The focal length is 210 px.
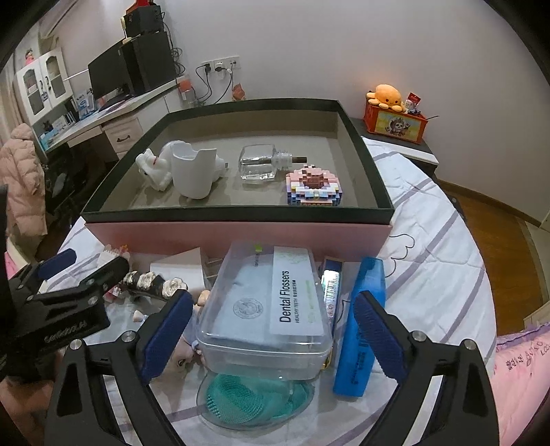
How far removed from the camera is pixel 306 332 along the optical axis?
8.1cm

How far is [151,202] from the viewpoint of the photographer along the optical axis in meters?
0.225

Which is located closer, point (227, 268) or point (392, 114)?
point (227, 268)

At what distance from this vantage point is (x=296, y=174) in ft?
0.635

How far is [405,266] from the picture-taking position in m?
0.154

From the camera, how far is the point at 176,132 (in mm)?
304

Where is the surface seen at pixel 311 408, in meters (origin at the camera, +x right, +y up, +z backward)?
(0.026, -0.109, -0.100)

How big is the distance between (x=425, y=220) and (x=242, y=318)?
0.669 feet

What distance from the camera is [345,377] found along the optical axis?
0.103m

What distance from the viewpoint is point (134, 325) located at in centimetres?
13.9

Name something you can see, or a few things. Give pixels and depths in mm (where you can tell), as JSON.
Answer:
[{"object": "tray", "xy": [237, 215], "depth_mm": 135}, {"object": "clear dental-flosser box", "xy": [268, 308]}]

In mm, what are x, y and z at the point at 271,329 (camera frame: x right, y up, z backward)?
(0, -39, -82)

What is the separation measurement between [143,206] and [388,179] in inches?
11.71

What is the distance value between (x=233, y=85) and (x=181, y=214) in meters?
1.280

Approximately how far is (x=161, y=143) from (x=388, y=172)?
329mm

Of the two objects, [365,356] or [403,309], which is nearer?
[365,356]

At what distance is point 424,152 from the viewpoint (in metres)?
0.822

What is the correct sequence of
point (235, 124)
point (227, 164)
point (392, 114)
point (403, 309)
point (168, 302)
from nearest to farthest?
point (168, 302), point (403, 309), point (227, 164), point (235, 124), point (392, 114)
